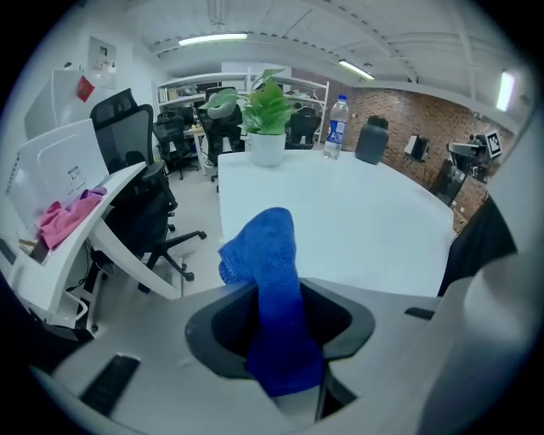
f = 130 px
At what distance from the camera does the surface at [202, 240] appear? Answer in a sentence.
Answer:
I'd say 104.4 cm.
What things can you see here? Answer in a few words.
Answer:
Cloths, table, plant, bottle, dark jar, office chairs, shelves
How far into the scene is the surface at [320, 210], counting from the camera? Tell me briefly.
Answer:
20.5 cm, roughly.
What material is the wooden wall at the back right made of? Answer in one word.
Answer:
Brick
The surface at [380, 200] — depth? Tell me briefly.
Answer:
About 25.2 cm from the camera.
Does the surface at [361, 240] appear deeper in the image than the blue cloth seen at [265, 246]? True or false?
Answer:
True
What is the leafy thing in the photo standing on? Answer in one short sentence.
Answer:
The potted plant is standing on the white table.
